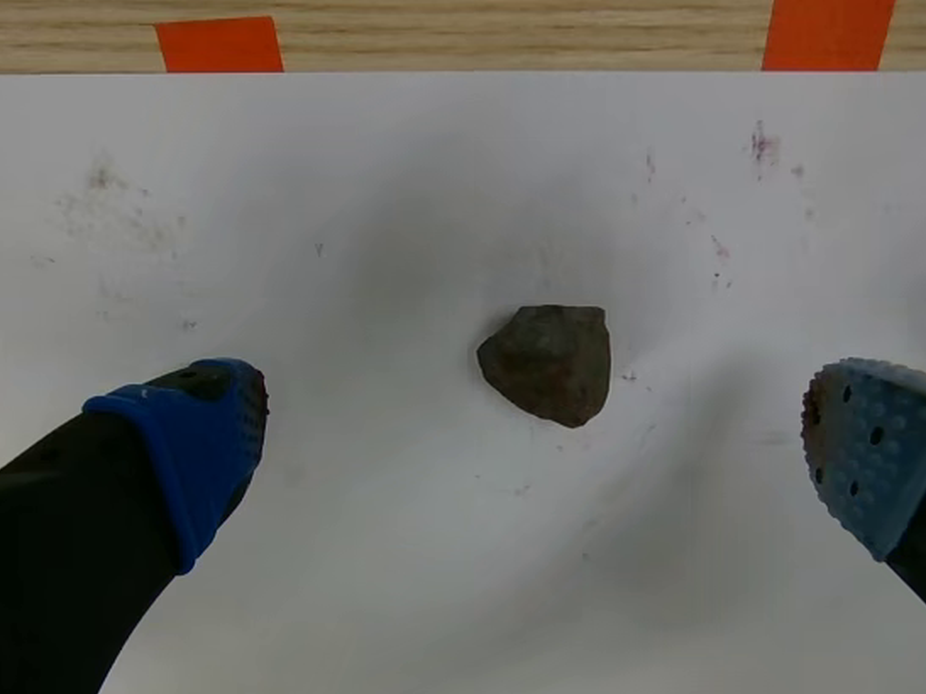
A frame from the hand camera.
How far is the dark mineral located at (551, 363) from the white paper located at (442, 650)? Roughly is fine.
0.10 m
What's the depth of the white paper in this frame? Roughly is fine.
0.18 m
